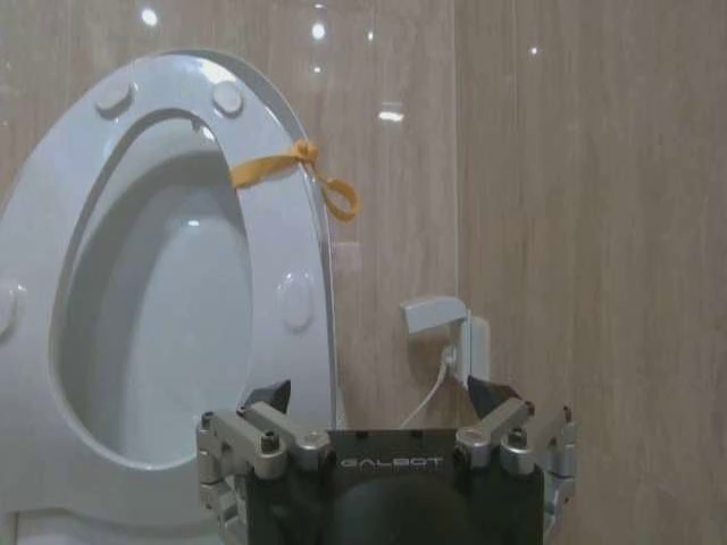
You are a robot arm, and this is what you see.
Subtracting the depth of pixel [306, 367] from that of pixel [390, 342] gives 40.2cm.
Of pixel [81, 208] and pixel [504, 240], the camera is closer to pixel [81, 208].
Pixel [461, 405] lies at roughly 77.6cm from the camera.
